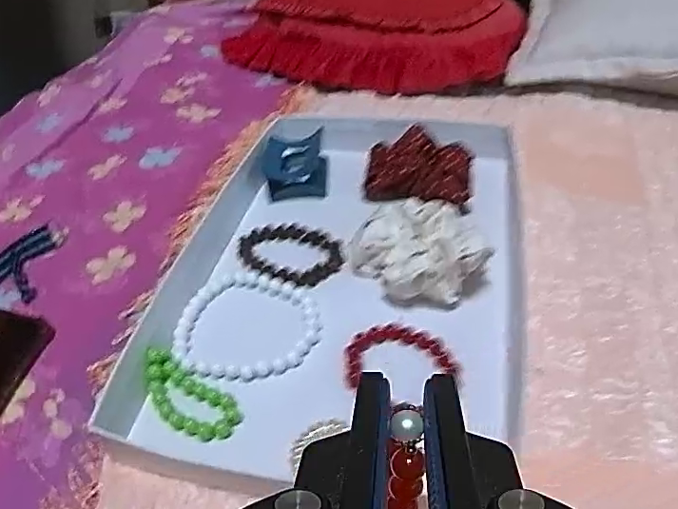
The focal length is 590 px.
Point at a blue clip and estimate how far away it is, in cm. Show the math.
Position in the image: (295, 170)
Opposite edges: (264, 171), (327, 162)
Span in the image = sqrt((327 - 264)^2 + (171 - 162)^2) = 64 px
Real span: about 5.0 cm
Depth = focal length * real span / span in the image = 590 * 5.0 / 64 = 46.1 cm
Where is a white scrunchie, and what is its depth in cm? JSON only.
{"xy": [421, 247], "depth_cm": 34.9}
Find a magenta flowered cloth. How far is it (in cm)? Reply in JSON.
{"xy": [105, 157], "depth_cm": 53.4}
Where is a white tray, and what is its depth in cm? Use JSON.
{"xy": [247, 324], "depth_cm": 35.0}
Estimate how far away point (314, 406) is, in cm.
30.3
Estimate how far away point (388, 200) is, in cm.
45.2
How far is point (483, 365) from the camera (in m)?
0.325
